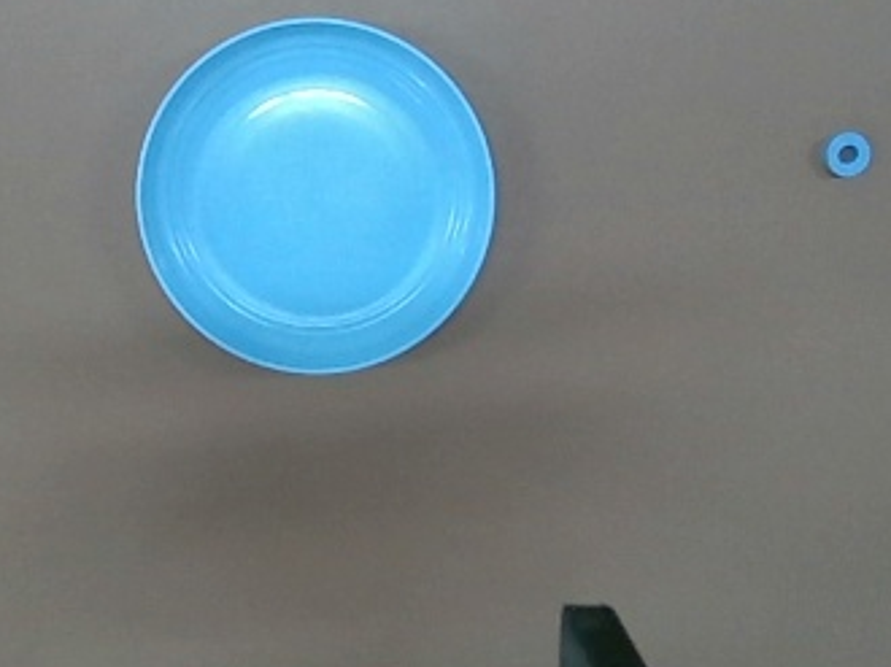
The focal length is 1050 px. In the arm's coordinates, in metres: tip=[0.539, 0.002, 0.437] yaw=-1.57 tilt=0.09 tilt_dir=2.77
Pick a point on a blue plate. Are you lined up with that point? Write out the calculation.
Blue plate: pixel (317, 168)
Going straight down, the gripper lands at: (330, 208)
Offset right in the picture ≈ -0.007 m
Offset up in the picture ≈ 0.023 m
Picture right, in the arm's axes = (cos(yaw), sin(yaw)) = (cos(-1.57), sin(-1.57)) = (0.001, -1.000)
Picture up, in the arm's axes = (-sin(yaw), cos(yaw)) = (1.000, 0.001)
Move = offset right × picture right + offset up × picture up = -0.007 × (0.001, -1.000) + 0.023 × (1.000, 0.001) = (0.023, 0.007) m
Goal = tip + move = (0.539, 0.002) + (0.023, 0.007) = (0.562, 0.009) m
Distance to move = √(0.023² + 0.007²) = 0.024 m
Lined up (within 0.02 m)? 0.024 ≥ 0.02, so no
